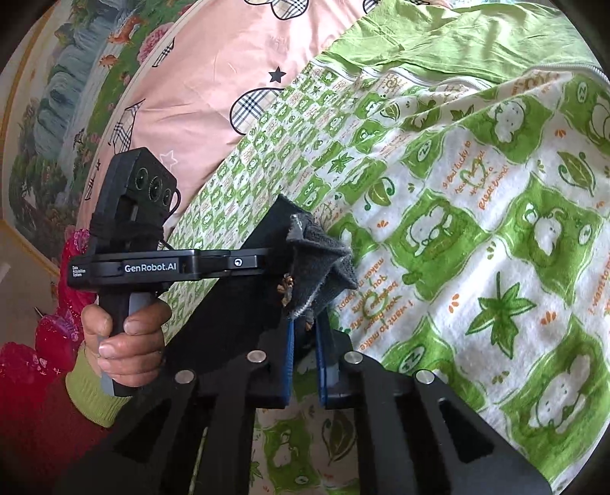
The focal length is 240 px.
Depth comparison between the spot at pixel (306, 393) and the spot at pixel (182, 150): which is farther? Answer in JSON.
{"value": "spot at pixel (182, 150)"}
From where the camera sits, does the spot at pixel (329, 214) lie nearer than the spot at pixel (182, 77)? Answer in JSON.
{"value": true}
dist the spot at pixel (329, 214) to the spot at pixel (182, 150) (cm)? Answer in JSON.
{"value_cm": 53.0}
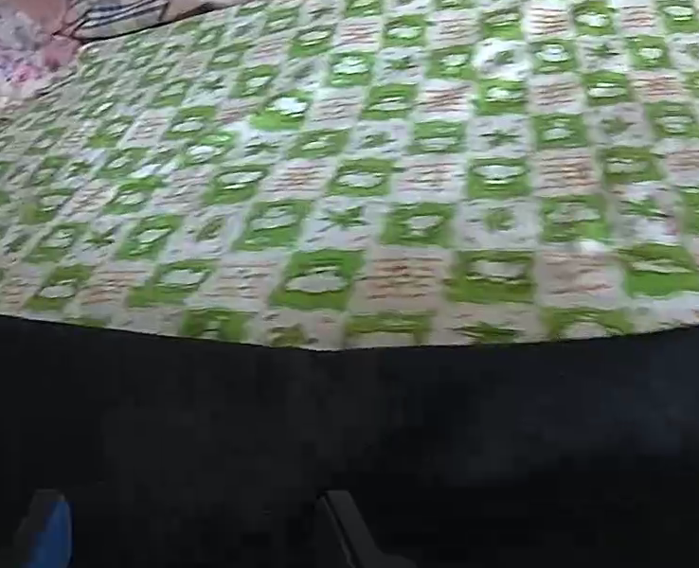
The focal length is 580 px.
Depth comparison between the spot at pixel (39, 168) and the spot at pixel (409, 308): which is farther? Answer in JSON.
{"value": "spot at pixel (39, 168)"}
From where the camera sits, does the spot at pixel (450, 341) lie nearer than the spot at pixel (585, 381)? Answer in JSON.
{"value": false}
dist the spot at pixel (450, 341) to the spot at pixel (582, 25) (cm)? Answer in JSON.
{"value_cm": 33.0}
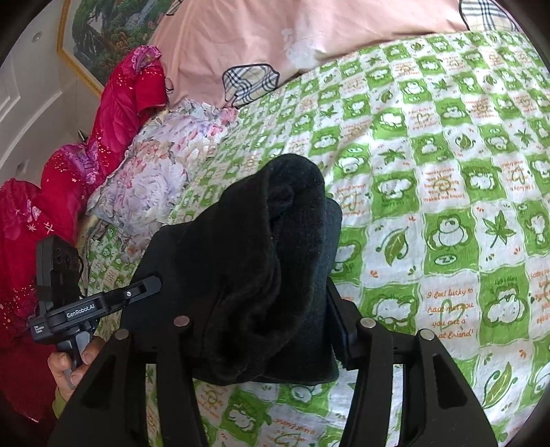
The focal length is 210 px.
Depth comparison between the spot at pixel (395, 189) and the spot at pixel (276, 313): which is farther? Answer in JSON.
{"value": "spot at pixel (395, 189)"}
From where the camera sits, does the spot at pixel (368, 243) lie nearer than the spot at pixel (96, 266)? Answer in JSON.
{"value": true}
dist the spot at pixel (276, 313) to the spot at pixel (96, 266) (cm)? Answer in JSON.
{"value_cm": 60.0}
